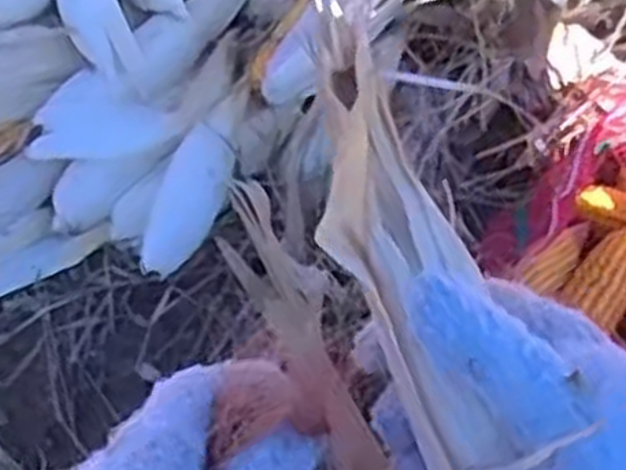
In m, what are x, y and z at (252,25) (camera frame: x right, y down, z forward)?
(-0.050, -0.174, 0.871)

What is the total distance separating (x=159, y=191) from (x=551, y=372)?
1.580 feet

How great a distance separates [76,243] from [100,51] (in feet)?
0.50

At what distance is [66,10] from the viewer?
0.82m

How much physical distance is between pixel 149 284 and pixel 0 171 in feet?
0.49

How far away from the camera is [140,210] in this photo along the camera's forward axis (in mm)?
791

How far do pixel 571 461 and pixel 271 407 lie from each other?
0.353ft

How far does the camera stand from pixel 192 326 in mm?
778

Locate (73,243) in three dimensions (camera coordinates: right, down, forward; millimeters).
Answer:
(-186, 7, 793)

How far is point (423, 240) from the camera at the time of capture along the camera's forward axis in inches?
15.10

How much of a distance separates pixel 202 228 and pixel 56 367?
0.510ft

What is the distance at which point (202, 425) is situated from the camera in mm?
356

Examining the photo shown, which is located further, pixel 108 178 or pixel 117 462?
pixel 108 178

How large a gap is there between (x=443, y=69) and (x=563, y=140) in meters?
0.13

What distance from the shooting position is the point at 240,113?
2.619 feet

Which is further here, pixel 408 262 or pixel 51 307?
pixel 51 307

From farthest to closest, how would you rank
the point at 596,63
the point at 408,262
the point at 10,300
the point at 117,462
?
the point at 596,63 → the point at 10,300 → the point at 408,262 → the point at 117,462

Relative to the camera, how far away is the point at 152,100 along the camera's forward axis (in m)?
0.82

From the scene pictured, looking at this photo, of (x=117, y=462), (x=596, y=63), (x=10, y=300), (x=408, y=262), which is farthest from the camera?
(x=596, y=63)

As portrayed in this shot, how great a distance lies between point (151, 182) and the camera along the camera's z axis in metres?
0.80

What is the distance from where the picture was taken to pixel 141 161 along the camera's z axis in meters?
0.82

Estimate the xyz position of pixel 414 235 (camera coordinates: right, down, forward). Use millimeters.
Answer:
(38, 0, 383)

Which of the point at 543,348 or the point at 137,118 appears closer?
the point at 543,348
